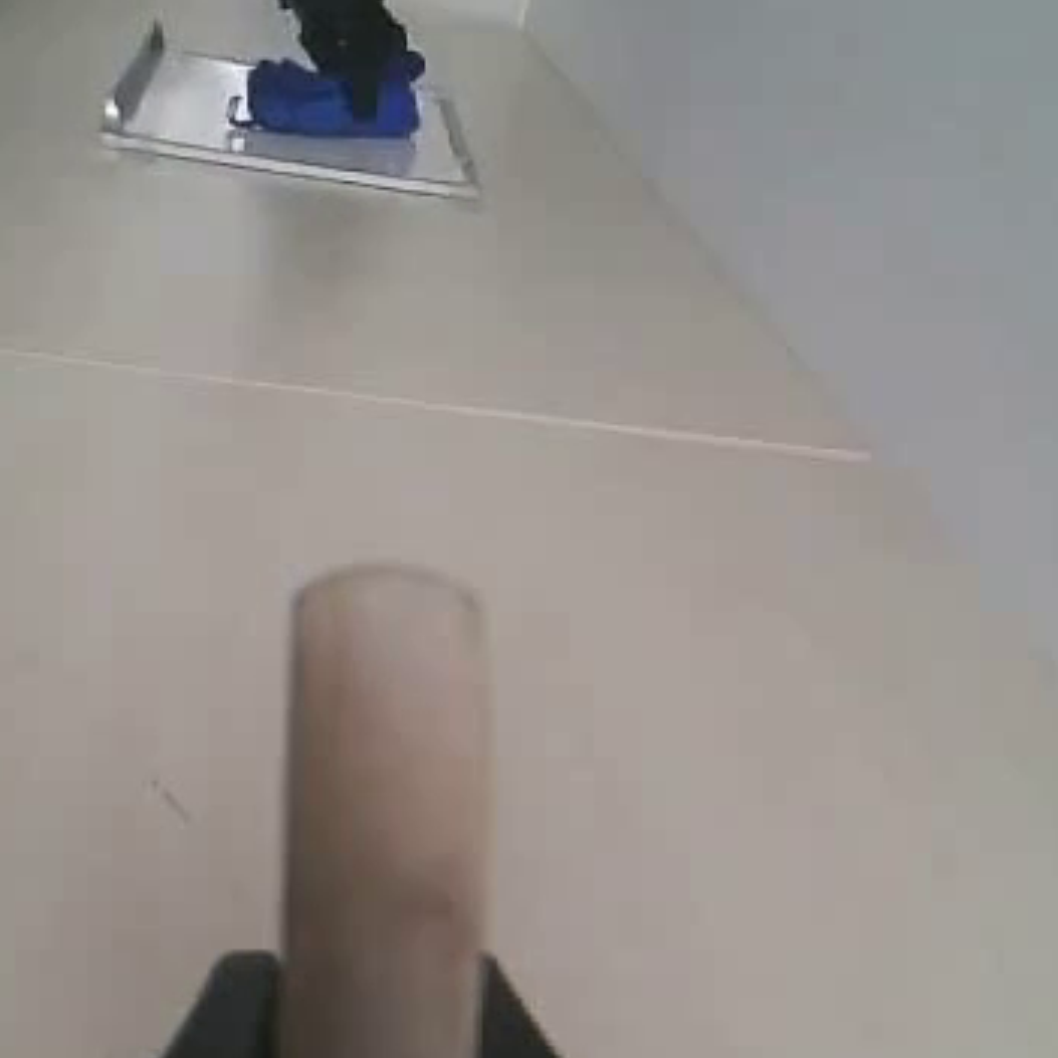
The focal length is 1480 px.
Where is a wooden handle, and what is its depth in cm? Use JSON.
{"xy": [390, 752], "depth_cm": 7.9}
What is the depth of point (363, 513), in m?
0.654
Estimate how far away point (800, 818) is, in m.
0.500
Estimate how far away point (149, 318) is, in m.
0.828
